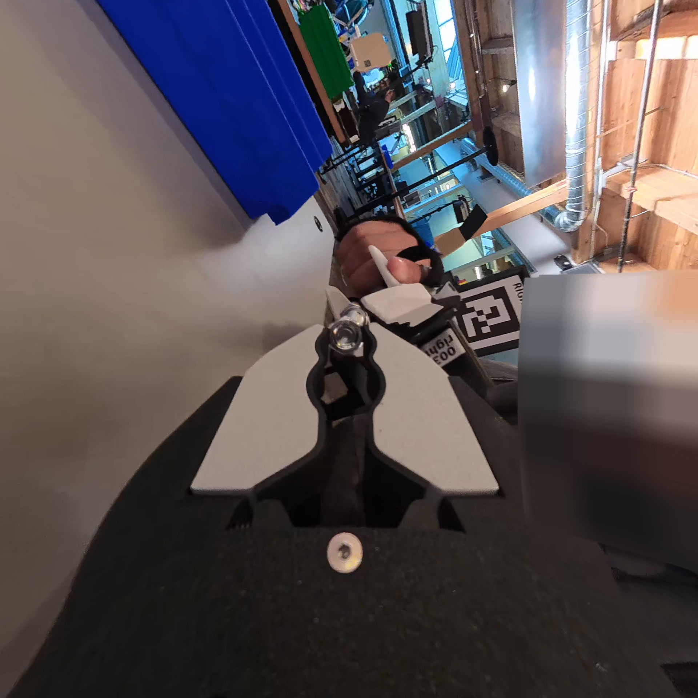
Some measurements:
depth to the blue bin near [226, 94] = 0.285 m.
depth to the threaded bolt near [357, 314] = 0.145 m.
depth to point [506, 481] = 0.064 m.
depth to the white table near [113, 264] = 0.194 m.
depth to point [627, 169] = 3.285 m.
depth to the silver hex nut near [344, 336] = 0.137 m.
